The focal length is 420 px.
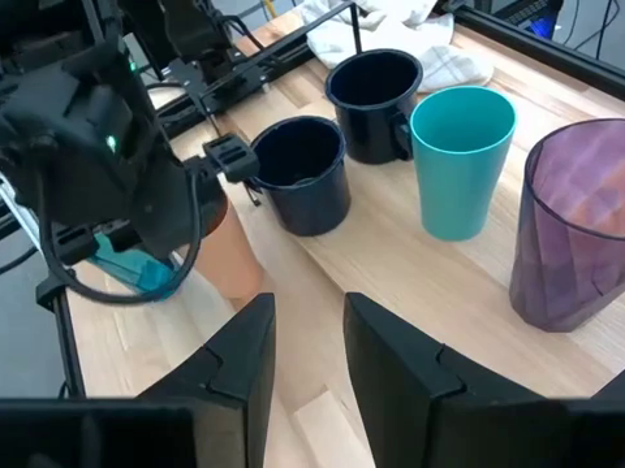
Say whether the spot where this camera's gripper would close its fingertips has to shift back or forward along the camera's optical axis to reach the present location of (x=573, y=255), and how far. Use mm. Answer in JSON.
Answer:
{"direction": "forward", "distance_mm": 150}

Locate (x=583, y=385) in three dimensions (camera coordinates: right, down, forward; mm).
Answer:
(205, 115, 336)

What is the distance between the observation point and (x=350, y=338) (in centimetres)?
9.9

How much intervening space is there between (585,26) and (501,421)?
2.250 m

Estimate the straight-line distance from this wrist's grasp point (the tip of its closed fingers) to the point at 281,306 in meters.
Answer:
0.369

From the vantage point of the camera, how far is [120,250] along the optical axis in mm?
336

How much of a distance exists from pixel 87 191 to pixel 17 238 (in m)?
0.577

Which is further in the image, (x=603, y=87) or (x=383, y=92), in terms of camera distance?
(x=603, y=87)

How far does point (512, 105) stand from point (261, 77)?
464 mm

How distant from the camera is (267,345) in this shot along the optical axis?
7.9 cm

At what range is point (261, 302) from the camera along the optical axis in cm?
9.8

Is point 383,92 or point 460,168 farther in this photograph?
point 383,92

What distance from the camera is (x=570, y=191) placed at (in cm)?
31.0

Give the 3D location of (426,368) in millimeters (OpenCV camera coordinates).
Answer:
(18, 22, 69)

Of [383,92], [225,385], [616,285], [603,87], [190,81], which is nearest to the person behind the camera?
[225,385]

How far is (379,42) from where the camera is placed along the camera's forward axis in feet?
2.090

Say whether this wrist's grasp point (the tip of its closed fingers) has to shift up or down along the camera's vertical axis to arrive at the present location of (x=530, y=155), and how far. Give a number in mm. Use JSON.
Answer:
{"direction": "up", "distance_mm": 68}

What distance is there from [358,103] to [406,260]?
194 mm

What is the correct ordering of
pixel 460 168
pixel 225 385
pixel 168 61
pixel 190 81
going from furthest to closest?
pixel 168 61
pixel 190 81
pixel 460 168
pixel 225 385

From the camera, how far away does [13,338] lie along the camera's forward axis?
1.645 m

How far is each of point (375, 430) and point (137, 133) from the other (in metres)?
0.241

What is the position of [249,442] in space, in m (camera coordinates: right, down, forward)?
(-0.010, 0.031, 0.062)

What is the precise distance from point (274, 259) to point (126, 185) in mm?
289

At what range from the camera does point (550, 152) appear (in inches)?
11.10

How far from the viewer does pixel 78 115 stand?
20.6cm

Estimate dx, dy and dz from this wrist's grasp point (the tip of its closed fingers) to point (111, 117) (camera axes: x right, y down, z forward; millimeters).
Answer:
(-111, -83, 113)

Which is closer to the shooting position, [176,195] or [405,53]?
[176,195]
